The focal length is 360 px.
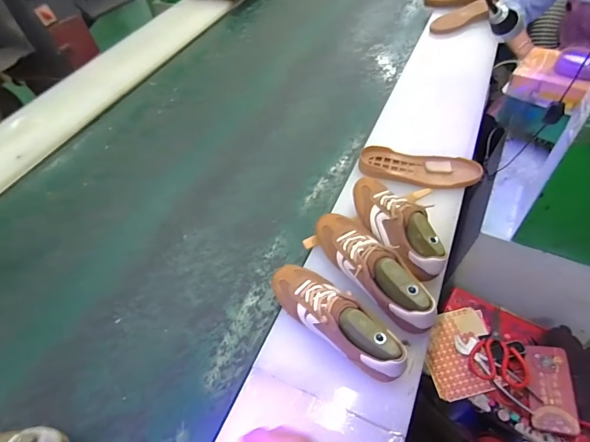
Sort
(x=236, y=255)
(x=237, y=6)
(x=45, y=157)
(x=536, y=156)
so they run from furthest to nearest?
(x=237, y=6), (x=45, y=157), (x=536, y=156), (x=236, y=255)

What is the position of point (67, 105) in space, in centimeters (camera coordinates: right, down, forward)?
(-78.2, -39.7, 123.1)

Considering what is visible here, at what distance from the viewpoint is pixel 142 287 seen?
2.477ft

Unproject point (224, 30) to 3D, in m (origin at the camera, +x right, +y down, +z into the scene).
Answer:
(-0.298, -0.808, 1.520)

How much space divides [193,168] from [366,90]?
0.607 meters

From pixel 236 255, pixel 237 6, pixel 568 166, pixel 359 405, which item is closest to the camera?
pixel 359 405

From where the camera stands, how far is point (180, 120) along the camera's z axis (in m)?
1.133

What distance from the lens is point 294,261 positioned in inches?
29.12

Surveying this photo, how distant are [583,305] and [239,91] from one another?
3.798ft

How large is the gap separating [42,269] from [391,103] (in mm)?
963

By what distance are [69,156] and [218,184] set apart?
48.5cm

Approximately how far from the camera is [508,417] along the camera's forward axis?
0.735 meters

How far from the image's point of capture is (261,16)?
1.658 m

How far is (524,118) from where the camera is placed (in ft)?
3.055

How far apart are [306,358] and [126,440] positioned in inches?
12.55

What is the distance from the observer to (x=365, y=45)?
4.378 ft

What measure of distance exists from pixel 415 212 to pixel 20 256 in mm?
888

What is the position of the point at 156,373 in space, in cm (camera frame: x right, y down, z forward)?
(-24.9, 27.4, 64.3)

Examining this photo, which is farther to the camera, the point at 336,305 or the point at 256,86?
the point at 256,86

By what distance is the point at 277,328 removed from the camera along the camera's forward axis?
0.613 m

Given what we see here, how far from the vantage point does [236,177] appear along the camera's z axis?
95.3 cm

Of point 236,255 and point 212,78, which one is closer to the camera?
point 236,255
